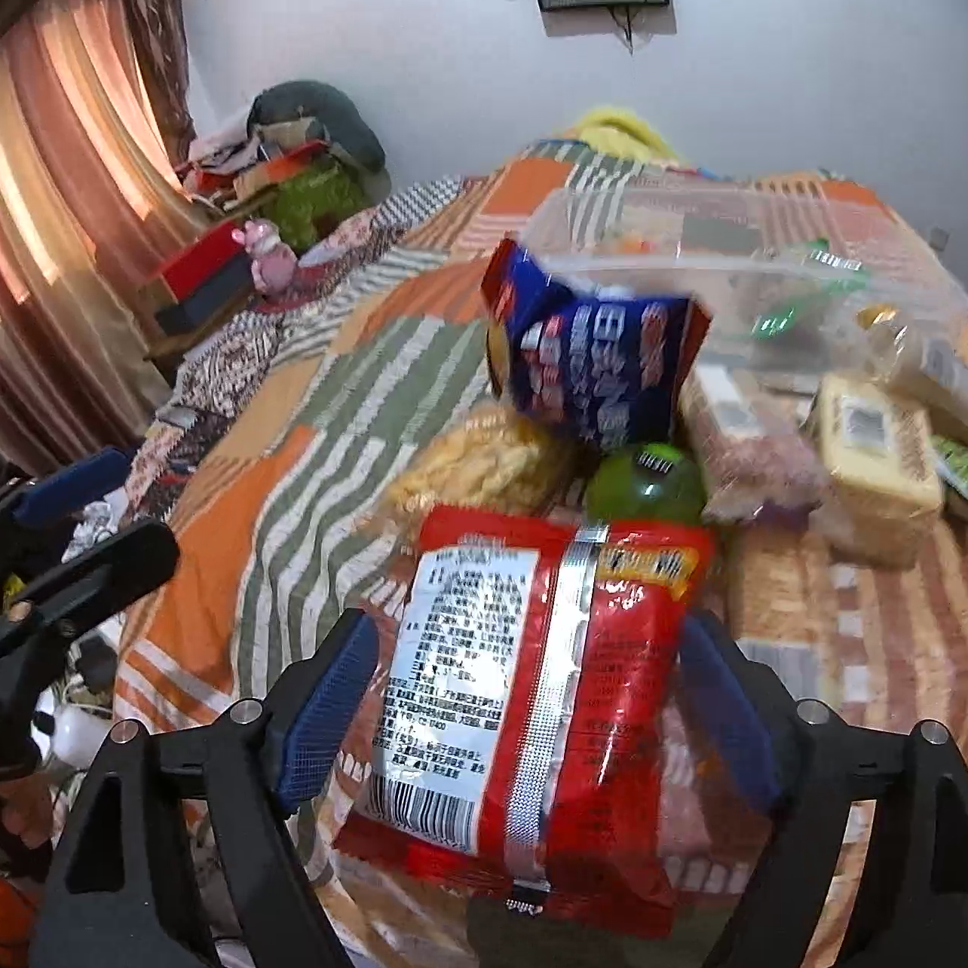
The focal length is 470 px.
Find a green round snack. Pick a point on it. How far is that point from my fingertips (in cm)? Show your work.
Where the fingertips would meet: at (530, 629), depth: about 12.9 cm
Green round snack: at (650, 481), depth: about 13.1 cm
Forward = object depth - fingertip depth = 13.1 - 12.9 = 0.2 cm
Right of the fingertips: about 3.5 cm
Down from the fingertips: about -4.2 cm
Straight-line distance = sqrt(forward^2 + right^2 + down^2) = sqrt(0.2^2 + 3.5^2 + (-4.2)^2) = 5.5 cm
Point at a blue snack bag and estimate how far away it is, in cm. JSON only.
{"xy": [596, 366], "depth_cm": 12.1}
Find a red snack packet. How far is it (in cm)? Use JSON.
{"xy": [512, 780], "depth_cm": 8.6}
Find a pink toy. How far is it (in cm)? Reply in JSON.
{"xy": [274, 263], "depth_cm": 87.1}
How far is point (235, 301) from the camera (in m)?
0.903
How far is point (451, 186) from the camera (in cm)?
89.7
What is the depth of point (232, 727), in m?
0.061
